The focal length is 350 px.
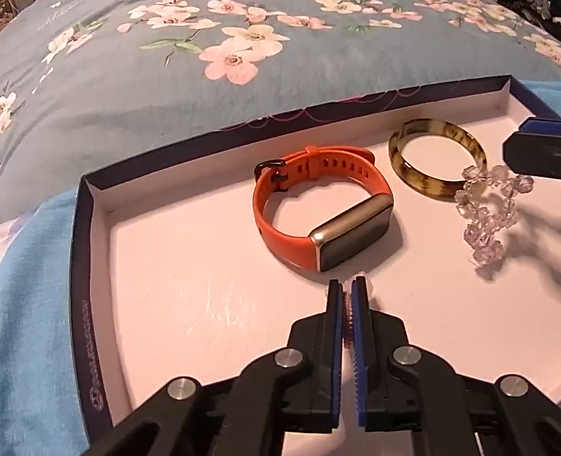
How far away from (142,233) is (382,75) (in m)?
0.332

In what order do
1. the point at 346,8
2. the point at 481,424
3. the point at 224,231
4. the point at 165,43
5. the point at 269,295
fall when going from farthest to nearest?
the point at 346,8, the point at 165,43, the point at 224,231, the point at 269,295, the point at 481,424

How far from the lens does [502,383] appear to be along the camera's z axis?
6.1 centimetres

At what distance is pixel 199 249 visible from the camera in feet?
0.552

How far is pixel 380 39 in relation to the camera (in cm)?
44.0

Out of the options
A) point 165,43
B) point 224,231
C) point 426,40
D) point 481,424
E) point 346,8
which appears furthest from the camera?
point 346,8

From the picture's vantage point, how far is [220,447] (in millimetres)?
56

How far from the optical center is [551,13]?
928mm

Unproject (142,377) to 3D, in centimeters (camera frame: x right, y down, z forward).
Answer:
(-6.3, 6.5, 13.3)

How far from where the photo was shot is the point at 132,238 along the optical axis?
175mm

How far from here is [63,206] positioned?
0.190 m

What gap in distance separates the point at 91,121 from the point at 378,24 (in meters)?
0.477

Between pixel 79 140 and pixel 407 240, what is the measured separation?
1.112 ft

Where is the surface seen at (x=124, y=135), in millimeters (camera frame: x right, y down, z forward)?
(-168, -91, 328)

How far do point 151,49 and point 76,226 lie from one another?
337 millimetres

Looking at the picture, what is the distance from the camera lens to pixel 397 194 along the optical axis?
0.178m

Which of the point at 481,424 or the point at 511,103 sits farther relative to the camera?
the point at 511,103

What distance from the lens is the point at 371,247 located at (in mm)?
161

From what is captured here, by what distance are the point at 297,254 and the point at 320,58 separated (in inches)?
13.02

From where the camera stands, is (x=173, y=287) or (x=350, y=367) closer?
(x=350, y=367)

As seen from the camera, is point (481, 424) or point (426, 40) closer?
point (481, 424)

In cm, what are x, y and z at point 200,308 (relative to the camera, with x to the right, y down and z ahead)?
(-3.7, 3.6, 15.1)

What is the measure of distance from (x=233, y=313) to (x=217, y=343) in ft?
0.051
